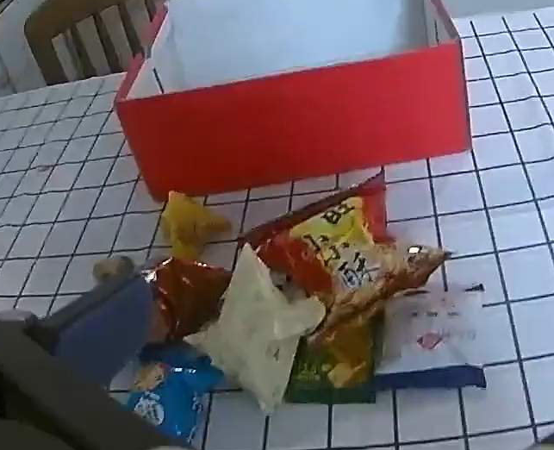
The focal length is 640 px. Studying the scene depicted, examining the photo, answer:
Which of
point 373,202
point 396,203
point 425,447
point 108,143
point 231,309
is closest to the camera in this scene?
point 425,447

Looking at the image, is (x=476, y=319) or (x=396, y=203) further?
(x=396, y=203)

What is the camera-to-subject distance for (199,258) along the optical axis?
50.8 centimetres

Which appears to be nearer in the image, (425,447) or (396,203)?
(425,447)

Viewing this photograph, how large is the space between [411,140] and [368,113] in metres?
0.046

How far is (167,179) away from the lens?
1.822ft

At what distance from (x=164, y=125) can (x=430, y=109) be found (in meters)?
0.214

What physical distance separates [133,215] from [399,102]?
0.255 meters

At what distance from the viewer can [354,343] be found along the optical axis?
38.8 centimetres

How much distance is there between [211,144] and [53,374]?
1.493ft

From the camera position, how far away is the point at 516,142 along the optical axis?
20.34 inches

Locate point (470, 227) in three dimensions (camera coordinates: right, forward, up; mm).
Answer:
(142, 460, -3)

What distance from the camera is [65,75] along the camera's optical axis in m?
1.172

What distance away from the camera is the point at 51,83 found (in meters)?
1.135

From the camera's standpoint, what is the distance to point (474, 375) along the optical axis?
0.356 meters

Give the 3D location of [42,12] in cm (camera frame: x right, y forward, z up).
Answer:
(-43.7, 107.3, 36.9)

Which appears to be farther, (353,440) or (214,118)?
(214,118)

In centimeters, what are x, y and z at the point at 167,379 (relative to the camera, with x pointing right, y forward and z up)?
(-6.6, 37.4, -9.3)

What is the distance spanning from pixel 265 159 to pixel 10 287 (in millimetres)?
253

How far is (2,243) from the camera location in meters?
0.585

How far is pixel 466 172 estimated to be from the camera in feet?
1.657

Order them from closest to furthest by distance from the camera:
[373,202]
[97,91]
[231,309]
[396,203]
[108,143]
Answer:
1. [231,309]
2. [373,202]
3. [396,203]
4. [108,143]
5. [97,91]

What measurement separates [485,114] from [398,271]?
0.255 metres
